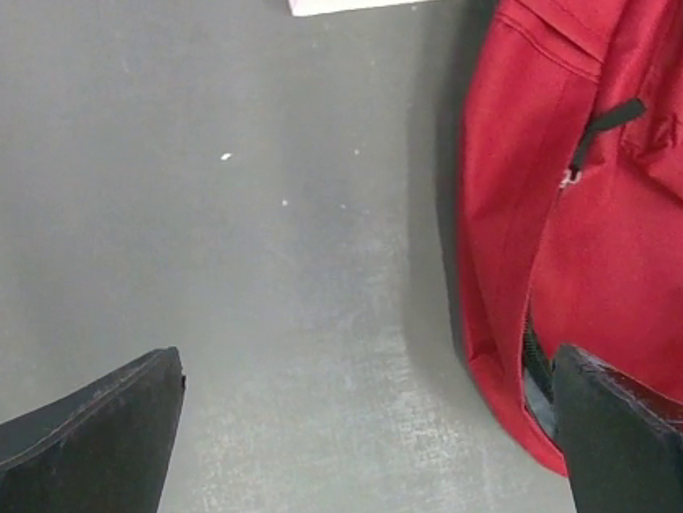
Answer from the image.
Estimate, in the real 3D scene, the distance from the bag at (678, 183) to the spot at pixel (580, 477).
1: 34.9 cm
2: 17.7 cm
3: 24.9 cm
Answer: 3
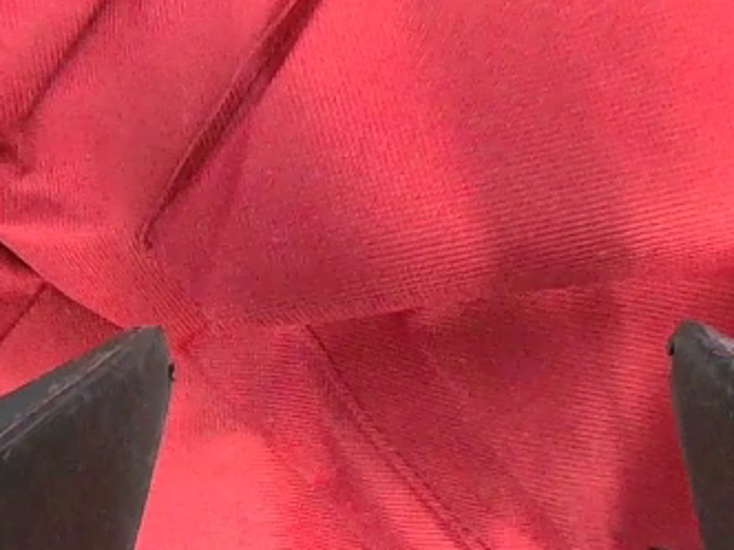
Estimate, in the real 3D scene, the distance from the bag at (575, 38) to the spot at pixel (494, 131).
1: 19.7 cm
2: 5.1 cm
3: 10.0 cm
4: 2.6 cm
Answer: 4
